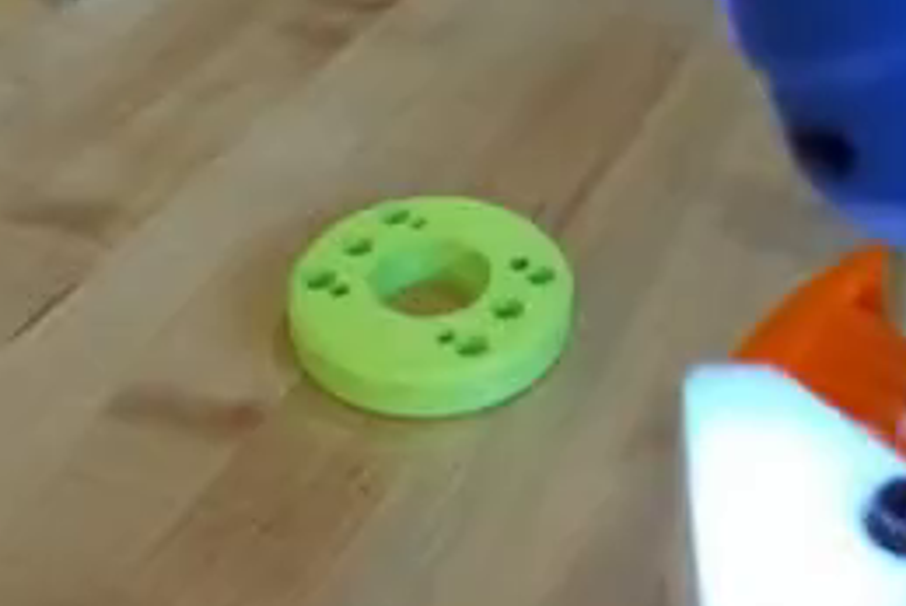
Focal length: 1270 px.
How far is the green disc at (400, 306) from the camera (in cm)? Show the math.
Real size: about 8.6 cm
Edges: (288, 306), (571, 306)
Apparent size = 571 - 288 = 283 px
Distance from the camera = focal length * real size / apparent size = 1270 * 8.6 / 283 = 38.6 cm
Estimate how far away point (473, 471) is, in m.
0.365
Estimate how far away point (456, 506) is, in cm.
35.4
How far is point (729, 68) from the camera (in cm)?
54.8
